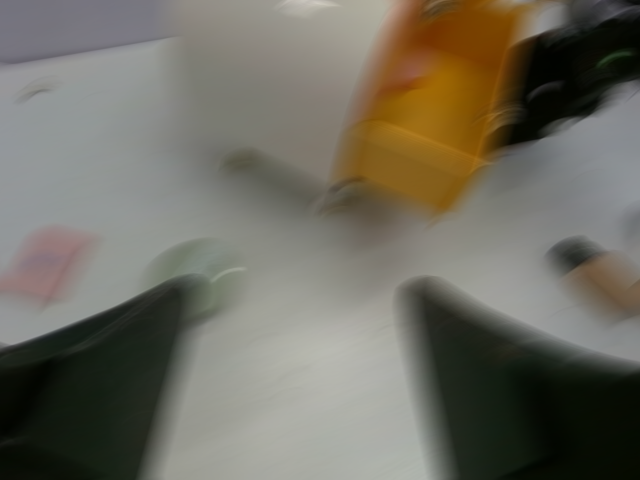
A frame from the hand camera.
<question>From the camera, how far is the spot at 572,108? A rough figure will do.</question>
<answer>0.40 m</answer>
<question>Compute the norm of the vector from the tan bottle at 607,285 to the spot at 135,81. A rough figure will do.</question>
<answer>0.62 m</answer>
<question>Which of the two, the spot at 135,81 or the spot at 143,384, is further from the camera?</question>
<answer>the spot at 135,81</answer>
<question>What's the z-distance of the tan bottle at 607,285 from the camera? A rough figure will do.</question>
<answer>0.41 m</answer>
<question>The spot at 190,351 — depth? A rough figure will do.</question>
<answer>0.37 m</answer>
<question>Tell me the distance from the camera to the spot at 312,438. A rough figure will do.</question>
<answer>0.35 m</answer>
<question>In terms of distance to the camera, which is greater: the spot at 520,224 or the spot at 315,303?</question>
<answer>the spot at 520,224</answer>
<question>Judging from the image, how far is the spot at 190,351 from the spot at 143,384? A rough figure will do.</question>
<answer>0.28 m</answer>
